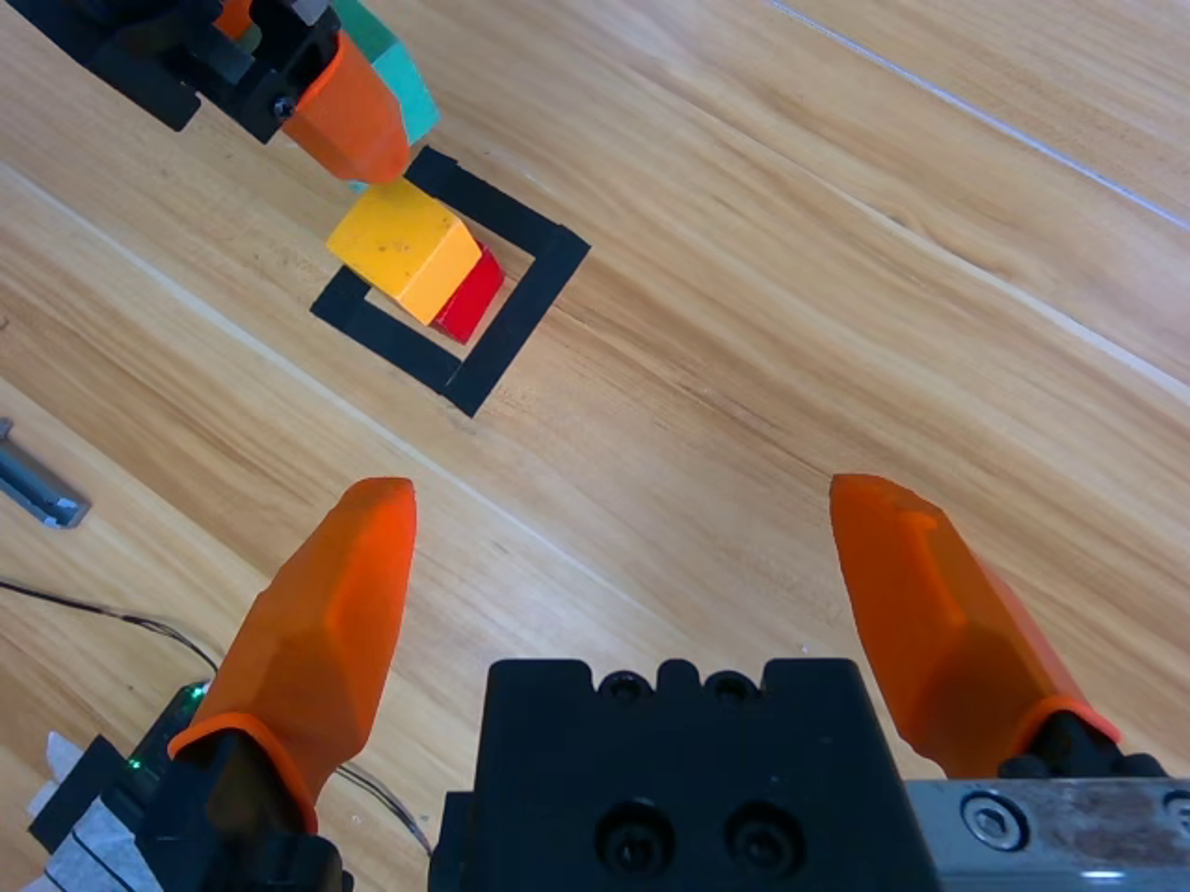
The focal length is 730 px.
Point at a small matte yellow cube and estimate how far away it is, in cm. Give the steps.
Position in the image: (402, 240)
Edges: (355, 205), (459, 283)
Apparent size = sqrt((459 - 355)**2 + (283 - 205)**2) = 130 px
True size ~ 5.0 cm
Distance from the camera = focal length * true size / apparent size = 730 * 5.0 / 130 = 28.1 cm
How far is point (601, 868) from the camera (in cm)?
6.5
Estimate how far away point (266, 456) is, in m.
0.357
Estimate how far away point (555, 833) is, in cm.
6.8
